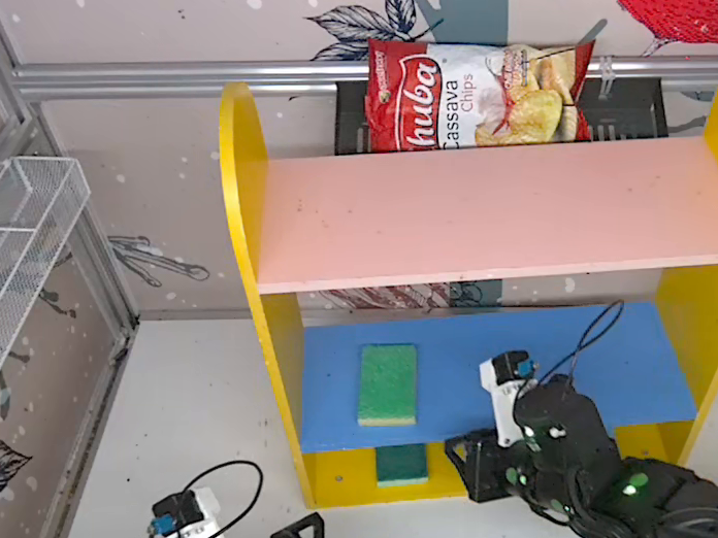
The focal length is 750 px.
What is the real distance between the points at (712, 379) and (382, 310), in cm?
58.3
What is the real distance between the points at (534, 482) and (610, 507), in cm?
9.8
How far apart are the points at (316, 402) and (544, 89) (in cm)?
46.6
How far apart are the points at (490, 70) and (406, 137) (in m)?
0.123
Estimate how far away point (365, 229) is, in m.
0.744
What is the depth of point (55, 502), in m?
1.072
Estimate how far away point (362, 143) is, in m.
0.952
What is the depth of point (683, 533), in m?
0.572
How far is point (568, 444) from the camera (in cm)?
62.7
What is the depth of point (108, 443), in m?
1.087
